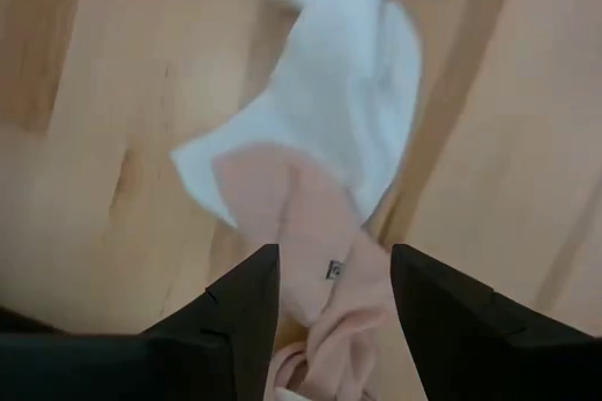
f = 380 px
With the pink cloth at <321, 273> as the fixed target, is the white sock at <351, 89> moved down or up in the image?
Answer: Down
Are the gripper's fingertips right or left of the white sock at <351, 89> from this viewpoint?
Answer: Left
